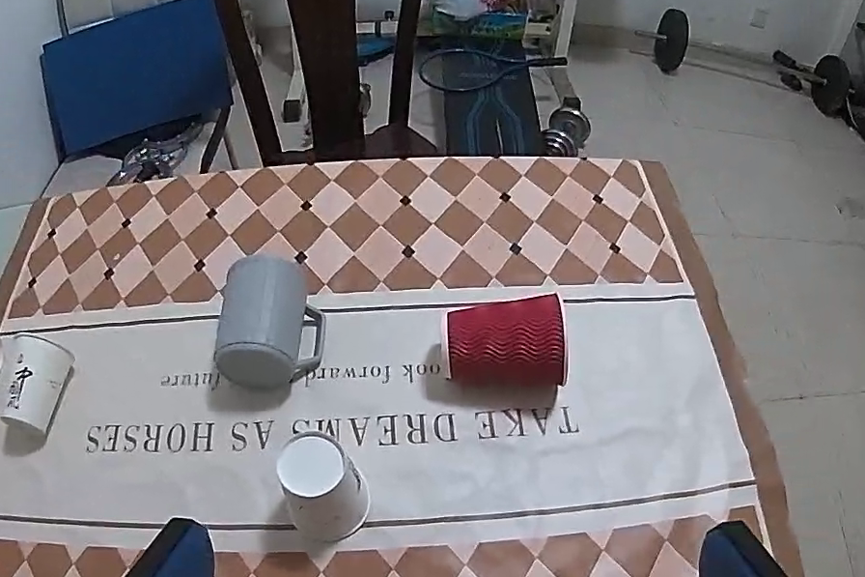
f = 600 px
Is the grey mug closer to the image's right edge than to its left edge?
A. no B. yes
A
Would a person facing the camera need to reach to their right to get the grey mug?
A. yes B. no
A
If the photo is rotated 90 degrees clockwise, which ends up farther right: the white paper cup @ (320,486) or the red ribbed paper cup @ (507,339)?
A. the white paper cup B. the red ribbed paper cup
B
